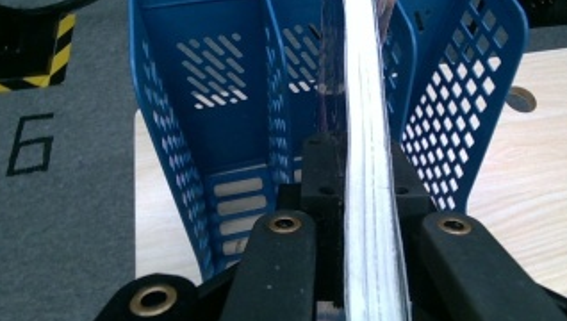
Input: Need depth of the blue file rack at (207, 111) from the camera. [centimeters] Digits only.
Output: 37.9
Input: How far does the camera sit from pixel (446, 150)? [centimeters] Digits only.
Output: 37.5
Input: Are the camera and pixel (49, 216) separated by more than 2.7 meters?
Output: No.
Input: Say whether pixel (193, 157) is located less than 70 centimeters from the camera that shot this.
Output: Yes.
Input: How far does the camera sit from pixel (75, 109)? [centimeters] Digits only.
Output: 130.4
